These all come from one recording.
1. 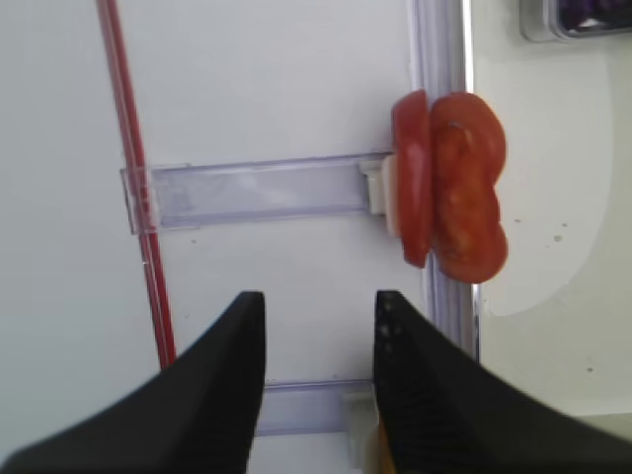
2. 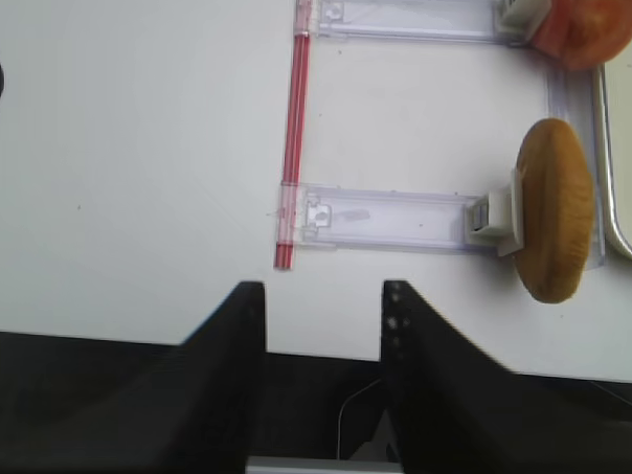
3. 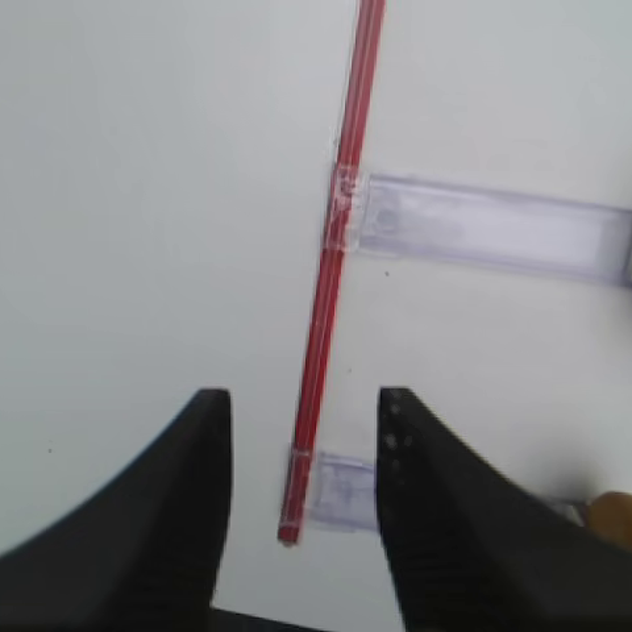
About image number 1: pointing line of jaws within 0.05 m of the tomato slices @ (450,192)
no
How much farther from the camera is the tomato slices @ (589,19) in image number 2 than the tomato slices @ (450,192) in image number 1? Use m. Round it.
0.07 m
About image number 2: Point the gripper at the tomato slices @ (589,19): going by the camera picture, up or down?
up
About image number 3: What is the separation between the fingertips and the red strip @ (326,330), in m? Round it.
about 0.18 m
